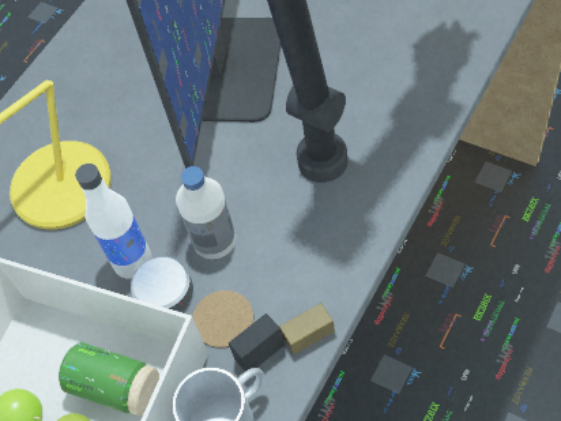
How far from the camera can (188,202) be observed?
118.3cm

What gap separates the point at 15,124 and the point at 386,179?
0.623m

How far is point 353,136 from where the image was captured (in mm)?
1378

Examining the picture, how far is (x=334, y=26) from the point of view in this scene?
1503 millimetres

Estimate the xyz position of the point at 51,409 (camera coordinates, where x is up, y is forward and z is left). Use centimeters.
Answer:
(-27.0, 119.1, 31.1)

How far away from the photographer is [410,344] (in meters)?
2.148

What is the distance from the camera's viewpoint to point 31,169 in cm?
139.2

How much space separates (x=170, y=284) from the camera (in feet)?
4.055

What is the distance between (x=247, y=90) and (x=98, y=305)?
44.9cm

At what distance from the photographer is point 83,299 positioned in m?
1.192

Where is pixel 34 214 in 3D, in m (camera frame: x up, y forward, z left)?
(-0.006, 1.345, 0.376)

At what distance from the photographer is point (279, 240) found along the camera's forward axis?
1295mm

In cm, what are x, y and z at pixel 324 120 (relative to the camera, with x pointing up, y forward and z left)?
(12.2, 120.6, -6.0)

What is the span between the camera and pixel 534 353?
2103 mm
